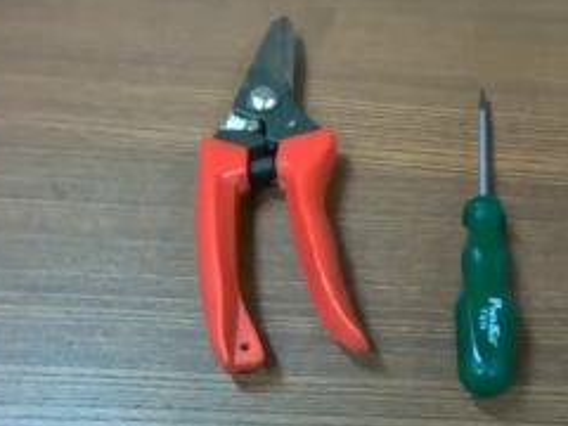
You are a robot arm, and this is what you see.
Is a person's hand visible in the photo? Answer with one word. No
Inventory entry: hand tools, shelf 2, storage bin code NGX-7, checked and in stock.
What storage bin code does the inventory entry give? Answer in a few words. NGX-7
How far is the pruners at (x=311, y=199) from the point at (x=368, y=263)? 2.9 centimeters
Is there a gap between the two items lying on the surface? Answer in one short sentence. Yes, the two items are not touching.
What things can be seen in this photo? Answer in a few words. Red-handled pruners, a green screwdriver, a wooden surface
